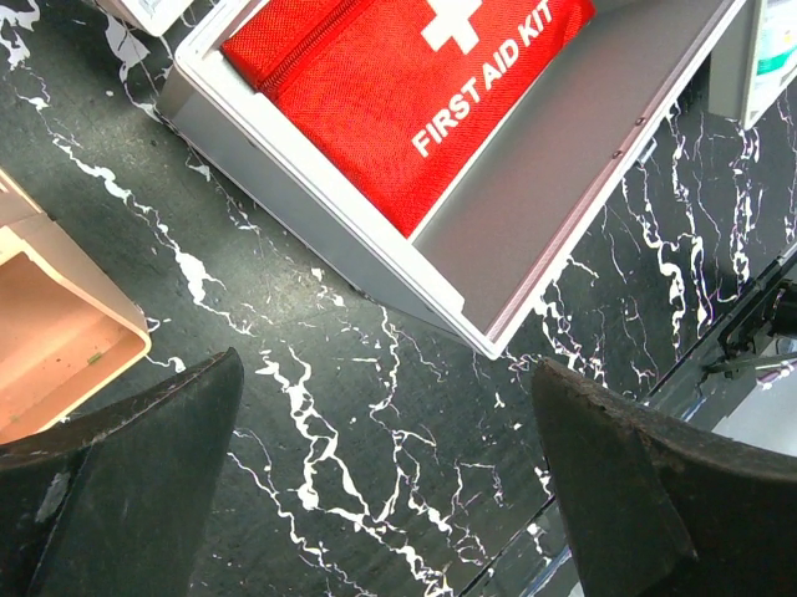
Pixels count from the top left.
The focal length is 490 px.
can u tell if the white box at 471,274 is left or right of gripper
right

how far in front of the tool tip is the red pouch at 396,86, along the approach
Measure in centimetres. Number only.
16.5

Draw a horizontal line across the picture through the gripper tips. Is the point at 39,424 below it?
yes

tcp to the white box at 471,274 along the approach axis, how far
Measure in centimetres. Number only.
8.6

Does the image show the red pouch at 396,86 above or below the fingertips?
above

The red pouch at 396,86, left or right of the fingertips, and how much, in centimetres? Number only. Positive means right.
0.4

